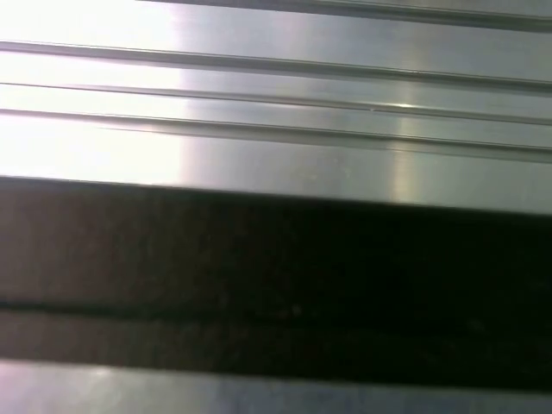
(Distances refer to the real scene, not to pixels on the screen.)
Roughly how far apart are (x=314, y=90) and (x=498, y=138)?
111mm

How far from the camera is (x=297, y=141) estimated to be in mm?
198

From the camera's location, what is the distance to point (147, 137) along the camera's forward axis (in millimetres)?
196

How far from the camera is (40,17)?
192mm

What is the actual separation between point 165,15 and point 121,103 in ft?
0.187

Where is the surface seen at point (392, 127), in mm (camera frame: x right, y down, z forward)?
(69, -49, 199)

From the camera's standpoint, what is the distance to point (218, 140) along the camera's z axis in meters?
0.197

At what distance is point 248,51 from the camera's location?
19.6cm

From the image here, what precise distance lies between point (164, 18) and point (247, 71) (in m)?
0.057

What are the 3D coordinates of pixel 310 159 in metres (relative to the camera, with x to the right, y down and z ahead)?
(0.020, -0.030, 0.196)

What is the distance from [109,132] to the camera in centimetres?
19.5

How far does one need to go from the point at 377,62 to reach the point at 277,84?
0.060 m

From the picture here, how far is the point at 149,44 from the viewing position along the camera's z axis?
194 mm

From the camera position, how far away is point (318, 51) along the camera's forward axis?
0.649ft

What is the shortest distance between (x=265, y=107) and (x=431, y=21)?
11.2 centimetres

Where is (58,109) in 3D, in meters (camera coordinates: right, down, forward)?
(-0.123, -0.058, 0.192)

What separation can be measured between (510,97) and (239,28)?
16.2cm

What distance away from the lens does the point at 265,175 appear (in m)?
0.195
